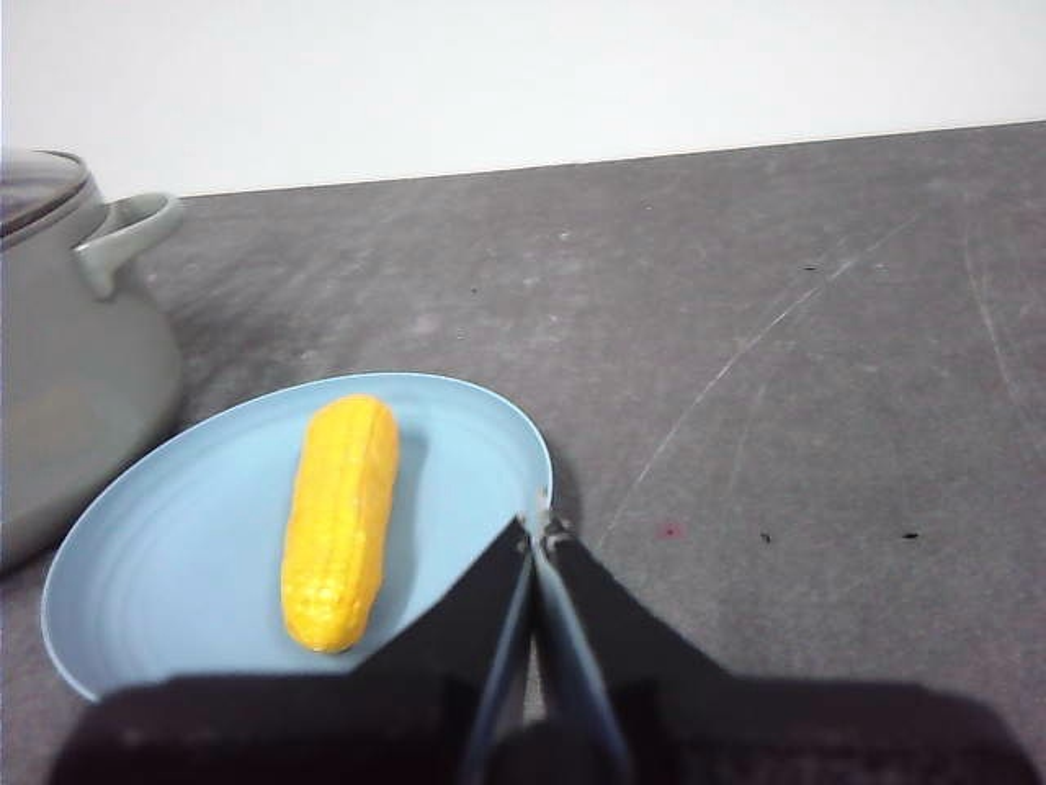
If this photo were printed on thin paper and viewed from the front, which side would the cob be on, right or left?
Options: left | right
left
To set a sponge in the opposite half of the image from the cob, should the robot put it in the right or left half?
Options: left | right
right
